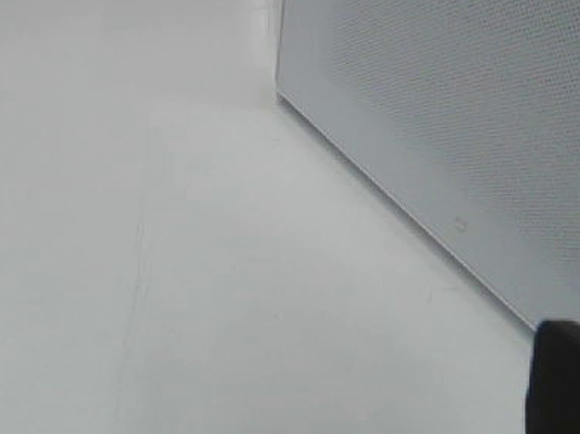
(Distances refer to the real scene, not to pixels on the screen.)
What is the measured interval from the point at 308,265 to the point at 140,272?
99 millimetres

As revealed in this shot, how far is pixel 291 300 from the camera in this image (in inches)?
16.96

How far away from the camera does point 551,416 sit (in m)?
0.119

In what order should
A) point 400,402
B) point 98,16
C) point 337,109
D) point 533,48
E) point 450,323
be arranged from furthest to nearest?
point 98,16
point 337,109
point 450,323
point 400,402
point 533,48

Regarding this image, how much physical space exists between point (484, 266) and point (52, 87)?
325mm

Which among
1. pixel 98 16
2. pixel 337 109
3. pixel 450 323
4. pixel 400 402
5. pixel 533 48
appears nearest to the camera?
pixel 533 48

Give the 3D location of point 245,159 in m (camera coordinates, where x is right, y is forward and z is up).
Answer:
(-0.030, 0.504, 0.039)

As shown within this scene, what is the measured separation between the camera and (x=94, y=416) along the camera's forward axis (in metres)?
0.375

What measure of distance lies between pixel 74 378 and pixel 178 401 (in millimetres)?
56

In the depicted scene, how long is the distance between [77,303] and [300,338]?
127mm

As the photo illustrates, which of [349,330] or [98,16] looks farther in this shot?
[98,16]

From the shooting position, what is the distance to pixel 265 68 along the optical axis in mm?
571

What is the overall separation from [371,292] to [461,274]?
0.184 feet

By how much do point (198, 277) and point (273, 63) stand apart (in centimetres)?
20.9

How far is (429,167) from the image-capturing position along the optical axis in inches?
17.32

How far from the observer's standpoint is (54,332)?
405 millimetres

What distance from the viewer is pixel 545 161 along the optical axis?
36.6 centimetres

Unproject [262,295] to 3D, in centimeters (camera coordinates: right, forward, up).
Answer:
(-1.6, 43.1, -4.5)

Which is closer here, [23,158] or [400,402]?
[400,402]

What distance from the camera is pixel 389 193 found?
48.5 centimetres

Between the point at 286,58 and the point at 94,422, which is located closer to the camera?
the point at 94,422

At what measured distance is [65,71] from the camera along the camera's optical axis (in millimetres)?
556

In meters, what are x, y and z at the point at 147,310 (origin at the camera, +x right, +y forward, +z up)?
(-0.080, 0.419, -0.053)
